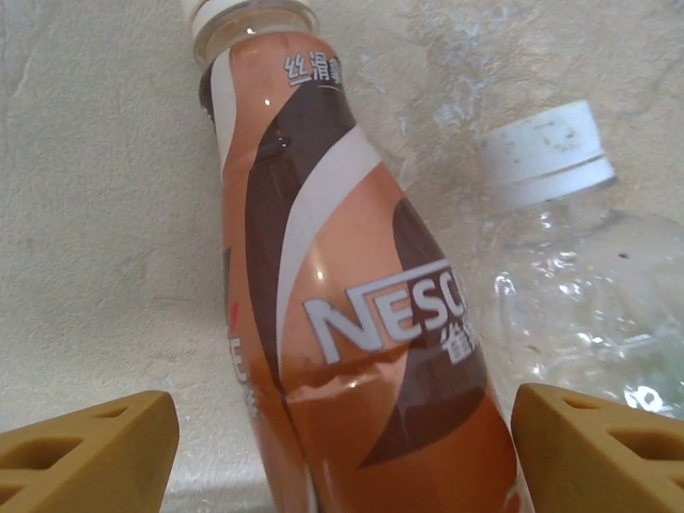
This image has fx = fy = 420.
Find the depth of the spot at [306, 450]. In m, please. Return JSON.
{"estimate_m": 0.077}
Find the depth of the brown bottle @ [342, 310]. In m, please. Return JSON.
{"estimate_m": 0.077}
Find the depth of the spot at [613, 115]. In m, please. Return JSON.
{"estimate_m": 0.155}
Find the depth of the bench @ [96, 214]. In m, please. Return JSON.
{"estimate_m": 0.119}
